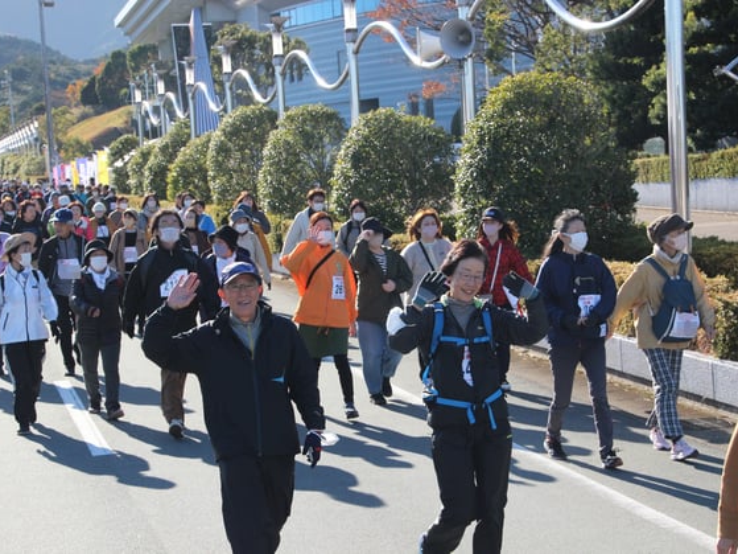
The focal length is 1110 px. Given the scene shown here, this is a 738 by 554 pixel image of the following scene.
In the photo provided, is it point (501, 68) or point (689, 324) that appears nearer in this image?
point (689, 324)

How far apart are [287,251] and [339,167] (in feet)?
23.5

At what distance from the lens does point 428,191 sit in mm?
19418

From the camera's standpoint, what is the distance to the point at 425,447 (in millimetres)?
8311

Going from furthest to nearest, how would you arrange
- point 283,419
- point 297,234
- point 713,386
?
point 297,234 > point 713,386 > point 283,419

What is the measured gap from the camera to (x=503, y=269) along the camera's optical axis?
971 centimetres

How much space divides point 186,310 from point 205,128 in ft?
110

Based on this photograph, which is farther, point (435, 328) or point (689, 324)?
point (689, 324)

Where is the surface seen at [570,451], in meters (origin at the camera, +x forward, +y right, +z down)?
(8.02, 1.46, 1.26)

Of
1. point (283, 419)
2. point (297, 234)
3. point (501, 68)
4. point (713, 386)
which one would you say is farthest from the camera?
point (501, 68)

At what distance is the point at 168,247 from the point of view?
882cm

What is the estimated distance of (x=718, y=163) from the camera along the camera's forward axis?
27136mm

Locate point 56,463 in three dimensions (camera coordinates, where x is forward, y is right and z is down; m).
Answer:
(8.36, -2.35, 1.40)

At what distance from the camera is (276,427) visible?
479 cm

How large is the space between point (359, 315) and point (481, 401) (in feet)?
16.5

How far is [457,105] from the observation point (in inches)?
2789

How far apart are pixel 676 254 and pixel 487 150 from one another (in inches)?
257

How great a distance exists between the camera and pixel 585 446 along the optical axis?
815 centimetres

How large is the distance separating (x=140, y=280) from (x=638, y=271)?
12.7 ft

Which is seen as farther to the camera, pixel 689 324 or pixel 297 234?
pixel 297 234

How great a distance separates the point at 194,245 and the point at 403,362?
354 cm

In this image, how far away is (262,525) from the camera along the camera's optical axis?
4.68 m

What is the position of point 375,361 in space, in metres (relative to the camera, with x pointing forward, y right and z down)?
(9.85, 0.06, 0.75)
